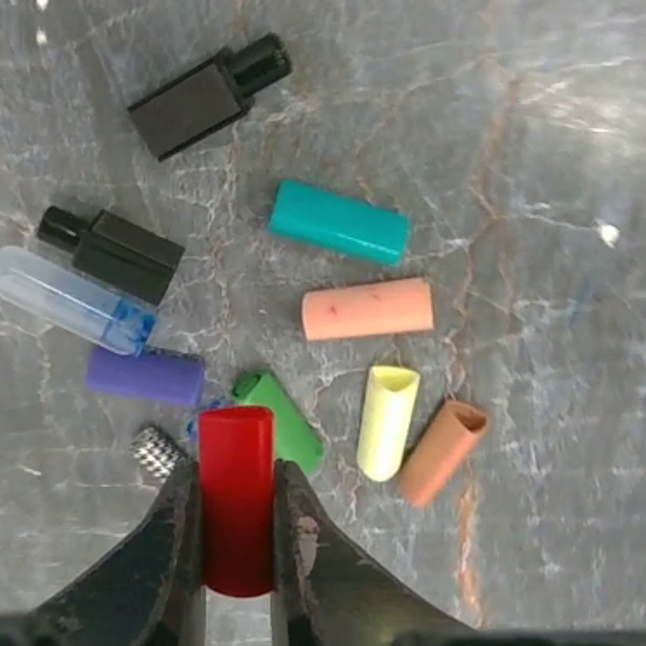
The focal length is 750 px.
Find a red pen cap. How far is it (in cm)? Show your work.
Location: (236, 492)
Edges: (234, 406), (240, 596)
Size in pixels = √((240 − 234)² + (596 − 406)²) = 190 px
Actual size ≈ 3.0 cm
Distance = focal length × actual size ÷ size in pixels = 750 × 3.0 ÷ 190 = 11.8 cm
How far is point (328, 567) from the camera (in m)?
0.091
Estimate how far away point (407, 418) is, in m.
0.195
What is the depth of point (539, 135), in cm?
15.7
